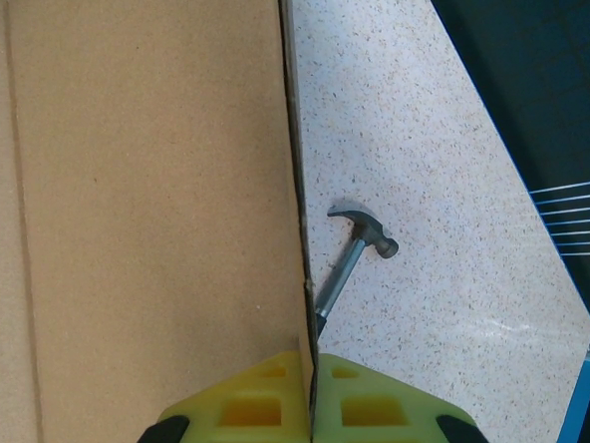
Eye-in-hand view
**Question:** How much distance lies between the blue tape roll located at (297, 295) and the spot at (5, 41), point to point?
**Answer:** I can't spot any blue tape roll.

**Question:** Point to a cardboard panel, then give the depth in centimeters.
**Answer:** (145, 184), 14.9 cm

